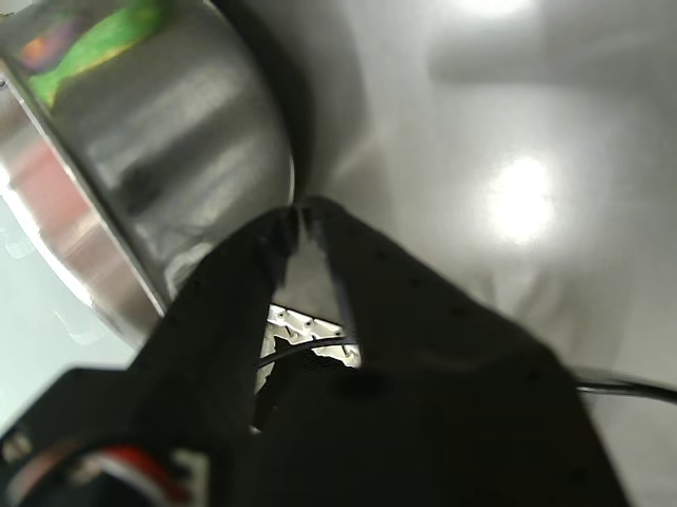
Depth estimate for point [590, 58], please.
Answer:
~107 mm.
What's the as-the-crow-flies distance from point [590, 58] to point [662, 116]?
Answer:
~30 mm.
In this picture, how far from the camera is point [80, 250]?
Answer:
~283 mm.
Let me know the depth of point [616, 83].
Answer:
~106 mm.
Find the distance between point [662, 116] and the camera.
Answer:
~102 mm.
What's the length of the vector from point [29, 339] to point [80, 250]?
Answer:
~390 mm.
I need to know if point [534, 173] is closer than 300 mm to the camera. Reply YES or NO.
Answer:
YES.
